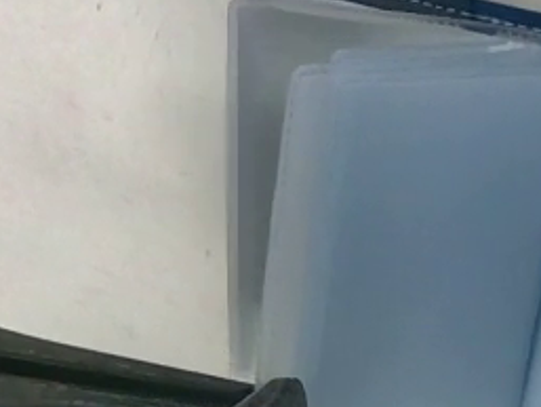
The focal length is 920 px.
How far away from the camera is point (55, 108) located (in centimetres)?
28.7

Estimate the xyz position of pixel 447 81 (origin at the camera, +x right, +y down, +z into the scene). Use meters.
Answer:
(0.029, -0.020, 0.146)

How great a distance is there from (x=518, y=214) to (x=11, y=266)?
202 mm

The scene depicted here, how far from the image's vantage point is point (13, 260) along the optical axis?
1.051ft

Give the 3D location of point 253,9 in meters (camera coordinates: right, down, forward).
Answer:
(-0.003, -0.044, 0.220)

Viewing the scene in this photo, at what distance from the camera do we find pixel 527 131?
15.9cm

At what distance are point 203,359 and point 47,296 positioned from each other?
0.225 ft

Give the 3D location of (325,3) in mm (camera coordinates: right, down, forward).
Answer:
(13, -45, 211)

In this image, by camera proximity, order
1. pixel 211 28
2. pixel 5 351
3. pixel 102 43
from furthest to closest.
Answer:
pixel 102 43 > pixel 211 28 > pixel 5 351

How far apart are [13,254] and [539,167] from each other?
0.204 m

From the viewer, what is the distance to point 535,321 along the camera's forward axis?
0.588ft

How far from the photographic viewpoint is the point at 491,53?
0.529ft

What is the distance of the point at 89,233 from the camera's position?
0.290 meters

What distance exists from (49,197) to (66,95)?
34 millimetres

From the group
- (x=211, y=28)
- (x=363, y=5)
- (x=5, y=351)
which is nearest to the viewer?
(x=5, y=351)

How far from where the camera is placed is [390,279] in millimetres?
154

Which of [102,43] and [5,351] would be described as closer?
[5,351]

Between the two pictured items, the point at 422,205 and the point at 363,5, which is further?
the point at 363,5

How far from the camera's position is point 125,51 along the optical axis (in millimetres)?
261

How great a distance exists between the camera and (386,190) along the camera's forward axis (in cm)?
14.7

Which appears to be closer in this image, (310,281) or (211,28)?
(310,281)

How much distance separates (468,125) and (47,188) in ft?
0.581

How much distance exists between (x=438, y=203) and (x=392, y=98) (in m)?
0.022
